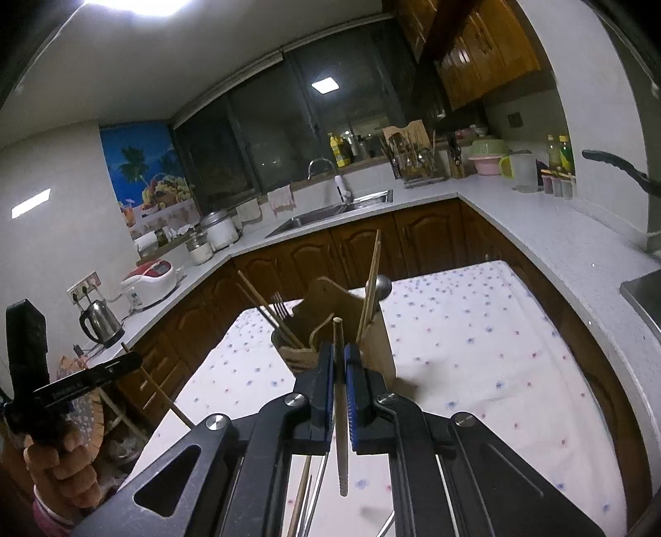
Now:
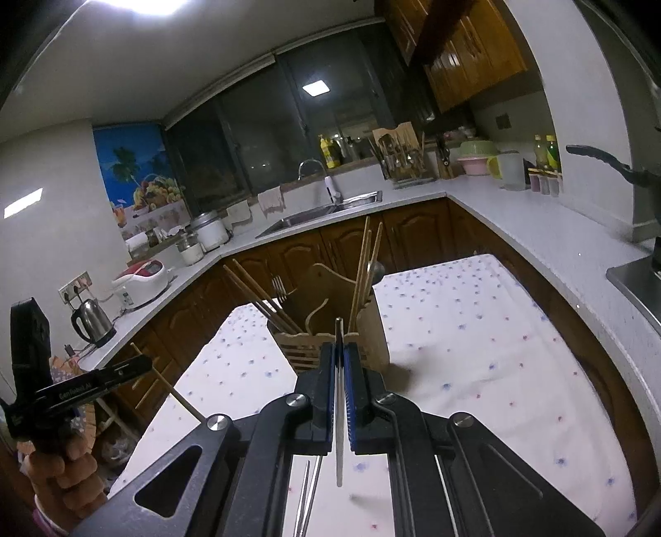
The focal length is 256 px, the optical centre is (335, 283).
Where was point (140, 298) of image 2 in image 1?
[148, 298]
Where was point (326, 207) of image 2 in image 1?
[337, 206]
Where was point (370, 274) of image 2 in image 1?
[377, 289]
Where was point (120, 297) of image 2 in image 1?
[129, 298]
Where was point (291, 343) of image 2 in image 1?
[295, 357]
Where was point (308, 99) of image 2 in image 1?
[317, 97]
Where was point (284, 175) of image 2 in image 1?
[295, 172]
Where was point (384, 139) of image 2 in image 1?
[395, 138]
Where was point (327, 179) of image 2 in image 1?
[337, 178]
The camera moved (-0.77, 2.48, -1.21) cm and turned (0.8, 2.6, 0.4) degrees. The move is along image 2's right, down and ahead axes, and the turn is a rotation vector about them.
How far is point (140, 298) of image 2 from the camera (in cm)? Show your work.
Match in image 1: (148, 298)
Lens distortion: too large to triangulate
Estimated depth ~ 105.3 cm
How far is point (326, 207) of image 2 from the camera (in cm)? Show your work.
Match in image 1: (337, 206)
Lens distortion: small
Corrected for the turn = (337, 206) rotated by (-0.8, -2.6, -0.4) degrees = (325, 210)
Parallax in y = 210 - 207 = 3 px, too small to triangulate
Estimated depth ~ 171.4 cm
